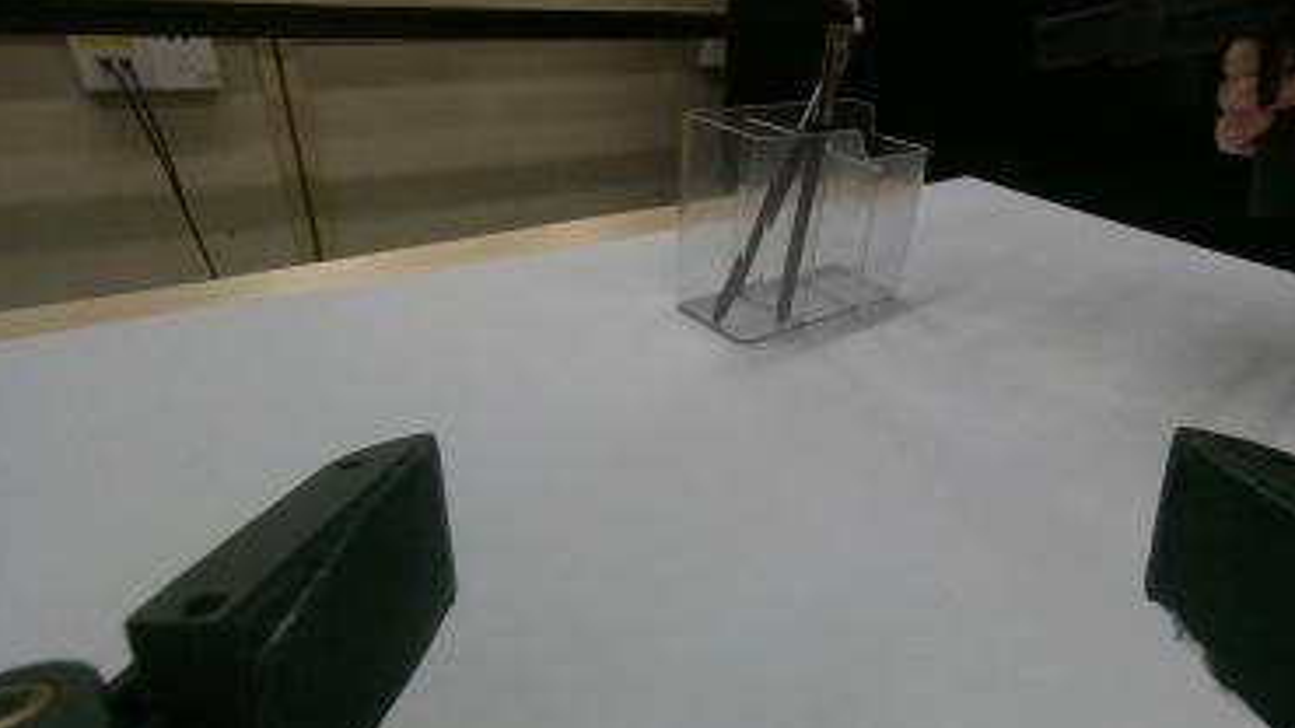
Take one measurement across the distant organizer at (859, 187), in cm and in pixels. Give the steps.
Actual size ≈ 9.6 cm
Opposite edges: (797, 326), (805, 133)
Apparent size = √((805 − 797)² + (326 − 133)²) = 193 px
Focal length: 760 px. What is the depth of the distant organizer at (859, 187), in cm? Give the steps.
Distance from the camera = focal length × actual size ÷ apparent size = 760 × 9.6 ÷ 193 = 37.8 cm
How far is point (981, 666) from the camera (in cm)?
21.5
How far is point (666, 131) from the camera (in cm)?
176.3
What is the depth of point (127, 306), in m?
0.405
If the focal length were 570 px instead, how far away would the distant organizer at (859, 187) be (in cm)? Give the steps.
Distance from the camera = focal length × actual size ÷ apparent size = 570 × 9.6 ÷ 193 = 28.4 cm
